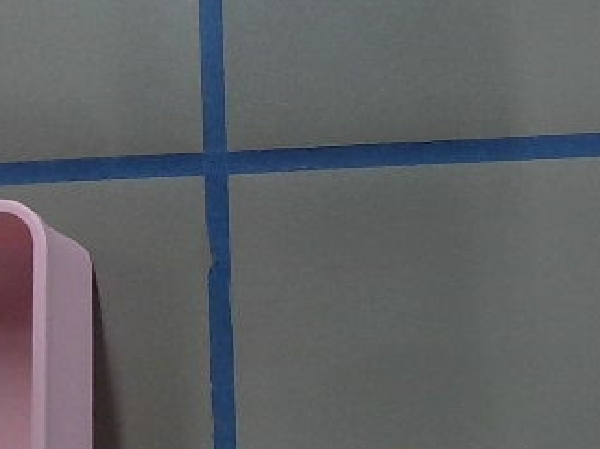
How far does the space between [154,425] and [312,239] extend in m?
0.106

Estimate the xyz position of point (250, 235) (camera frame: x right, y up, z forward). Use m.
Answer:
(-0.022, -0.005, 0.374)

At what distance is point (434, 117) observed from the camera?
14.89 inches

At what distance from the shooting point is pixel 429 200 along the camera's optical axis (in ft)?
1.235

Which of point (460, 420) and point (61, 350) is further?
point (460, 420)

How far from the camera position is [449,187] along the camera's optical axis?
0.377 meters

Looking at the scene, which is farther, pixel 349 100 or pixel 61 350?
pixel 349 100

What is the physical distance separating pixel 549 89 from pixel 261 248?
0.144m

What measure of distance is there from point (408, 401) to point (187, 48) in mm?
182

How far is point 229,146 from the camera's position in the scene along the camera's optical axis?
37.6 centimetres

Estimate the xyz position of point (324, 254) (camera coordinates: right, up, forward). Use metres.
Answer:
(0.010, -0.013, 0.374)

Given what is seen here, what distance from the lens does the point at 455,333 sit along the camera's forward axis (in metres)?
0.374

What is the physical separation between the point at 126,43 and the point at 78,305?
0.123m

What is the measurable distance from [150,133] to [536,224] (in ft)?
0.568

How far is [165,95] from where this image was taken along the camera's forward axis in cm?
37.6

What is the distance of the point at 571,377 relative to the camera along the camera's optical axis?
1.228 ft

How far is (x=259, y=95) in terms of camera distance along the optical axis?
1.237 feet

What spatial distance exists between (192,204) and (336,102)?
78 mm

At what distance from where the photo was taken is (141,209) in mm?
374

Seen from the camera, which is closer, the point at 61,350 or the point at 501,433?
the point at 61,350

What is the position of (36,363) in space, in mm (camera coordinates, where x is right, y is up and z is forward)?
(-83, -44, 265)
